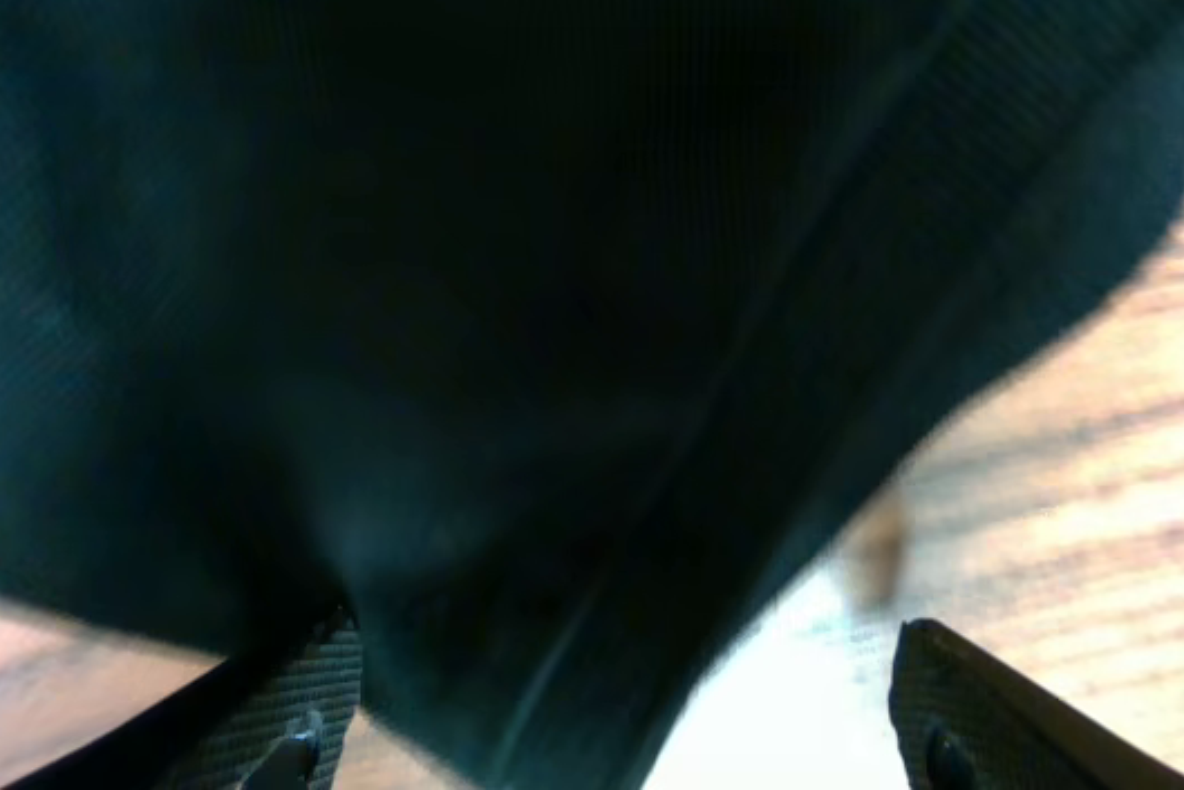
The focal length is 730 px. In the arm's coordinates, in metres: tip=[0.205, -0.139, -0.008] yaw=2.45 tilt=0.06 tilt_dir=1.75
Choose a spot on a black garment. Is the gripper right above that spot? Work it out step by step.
Black garment: at (462, 296)
Spot straight below the gripper: (622, 598)
Error right in the image ≈ -0.019 m
Error up in the image ≈ 0.044 m
Image right, in the arm's axes = (cos(yaw), sin(yaw)) = (cos(2.45), sin(2.45)) = (-0.770, 0.638)
Image up, in the arm's axes = (-sin(yaw), cos(yaw)) = (-0.638, -0.770)
Move = error right × image right + error up × image up = -0.019 × (-0.770, 0.638) + 0.044 × (-0.638, -0.770) = (-0.013, -0.046) m
Target = tip + move = (0.205, -0.139) + (-0.013, -0.046) = (0.192, -0.185) m
Distance to move = √((-0.013)² + (-0.046)²) = 0.048 m
Lined up (within 0.02 m)? 0.048 ≥ 0.02, so no
